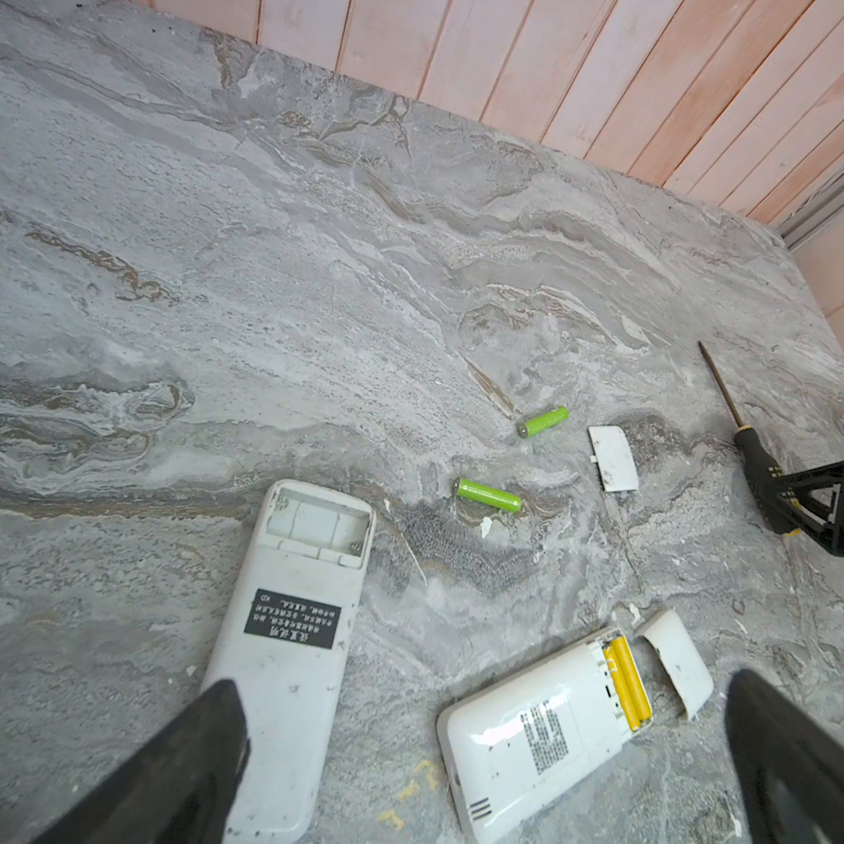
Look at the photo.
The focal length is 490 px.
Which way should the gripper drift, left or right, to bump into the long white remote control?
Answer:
Left.
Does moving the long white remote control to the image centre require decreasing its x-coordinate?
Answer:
No.
